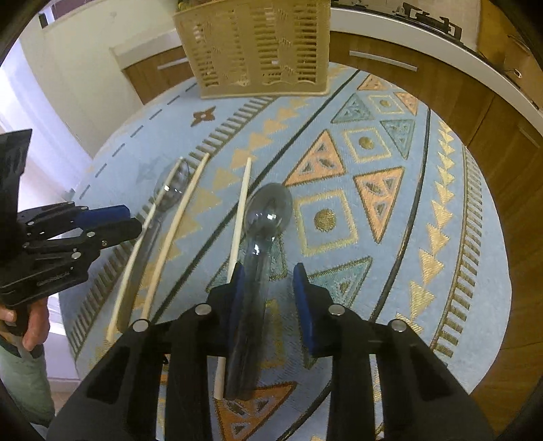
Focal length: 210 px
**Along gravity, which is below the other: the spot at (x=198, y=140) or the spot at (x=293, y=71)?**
the spot at (x=198, y=140)

